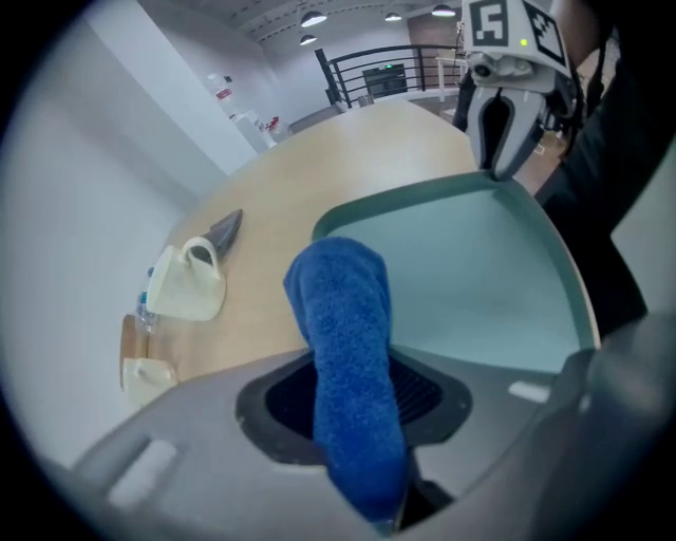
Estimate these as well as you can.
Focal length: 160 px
- The blue cloth or the spot at pixel (333, 266): which one is nearer the camera? Tell me briefly. It may not be in the frame, in which case answer "unknown".
- Pretty sure it's the blue cloth.
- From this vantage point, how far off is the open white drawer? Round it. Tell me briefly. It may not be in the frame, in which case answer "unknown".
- unknown
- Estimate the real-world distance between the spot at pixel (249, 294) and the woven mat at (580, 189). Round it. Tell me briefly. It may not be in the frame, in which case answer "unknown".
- unknown
- Is the spot at pixel (431, 188) at less than 300 mm from the camera?
- Yes.
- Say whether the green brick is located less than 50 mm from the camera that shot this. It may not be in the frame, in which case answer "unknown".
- unknown
